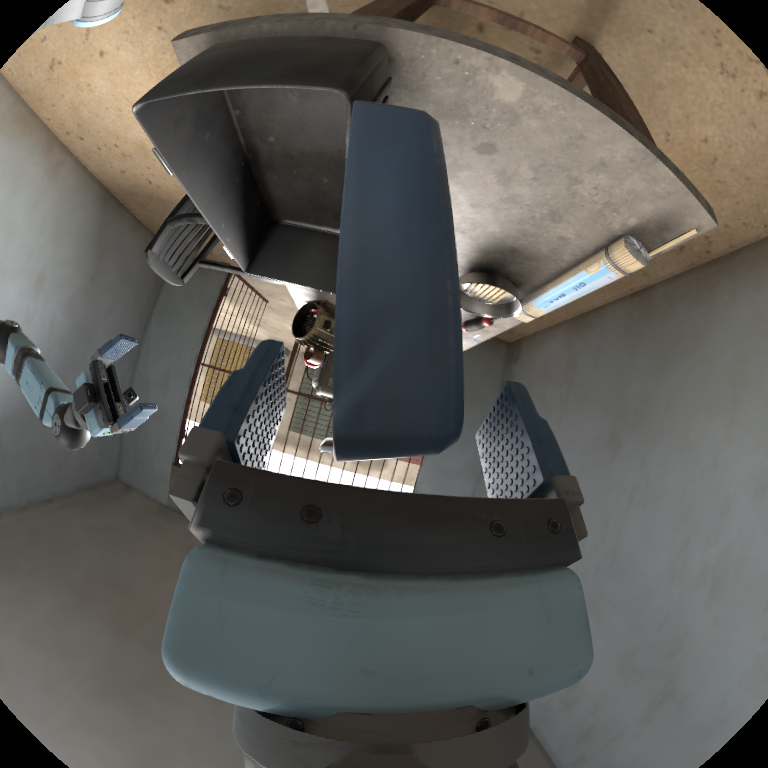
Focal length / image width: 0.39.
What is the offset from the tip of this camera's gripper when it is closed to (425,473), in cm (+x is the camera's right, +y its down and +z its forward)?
(39.6, 85.6, 264.2)

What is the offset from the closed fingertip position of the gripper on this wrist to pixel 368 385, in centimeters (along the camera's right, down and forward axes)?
(-0.9, -0.4, -2.2)

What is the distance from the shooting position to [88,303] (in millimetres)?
1599

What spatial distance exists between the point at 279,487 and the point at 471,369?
9.773ft

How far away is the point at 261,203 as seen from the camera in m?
0.432

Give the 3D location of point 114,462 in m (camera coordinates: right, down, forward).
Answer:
(-3.037, 0.885, 2.321)

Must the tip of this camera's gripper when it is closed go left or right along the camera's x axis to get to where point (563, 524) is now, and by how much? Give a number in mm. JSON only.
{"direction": "right", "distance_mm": 45}

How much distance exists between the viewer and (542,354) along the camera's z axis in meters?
2.299

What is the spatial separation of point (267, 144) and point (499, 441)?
0.442m

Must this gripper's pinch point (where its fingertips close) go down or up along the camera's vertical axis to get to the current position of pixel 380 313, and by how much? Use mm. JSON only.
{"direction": "up", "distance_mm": 31}

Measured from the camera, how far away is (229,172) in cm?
30.3

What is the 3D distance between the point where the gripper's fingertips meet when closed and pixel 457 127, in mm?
302

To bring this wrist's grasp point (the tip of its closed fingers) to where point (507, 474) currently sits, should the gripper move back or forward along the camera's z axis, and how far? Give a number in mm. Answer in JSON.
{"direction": "back", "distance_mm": 24}

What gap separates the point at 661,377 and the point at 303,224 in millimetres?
1671

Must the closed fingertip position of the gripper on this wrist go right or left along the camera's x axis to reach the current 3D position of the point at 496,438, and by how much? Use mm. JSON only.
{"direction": "right", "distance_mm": 46}

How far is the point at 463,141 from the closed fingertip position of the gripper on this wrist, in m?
0.306

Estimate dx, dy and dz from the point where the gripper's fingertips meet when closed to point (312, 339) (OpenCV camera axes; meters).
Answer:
(-0.232, -0.147, 0.800)

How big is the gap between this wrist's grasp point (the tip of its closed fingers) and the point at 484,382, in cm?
295.0

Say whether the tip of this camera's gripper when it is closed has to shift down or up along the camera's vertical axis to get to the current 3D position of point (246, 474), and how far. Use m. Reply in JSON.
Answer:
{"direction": "down", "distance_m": 0.016}

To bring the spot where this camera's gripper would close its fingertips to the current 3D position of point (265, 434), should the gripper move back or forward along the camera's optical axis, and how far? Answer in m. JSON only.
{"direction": "back", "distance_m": 0.024}
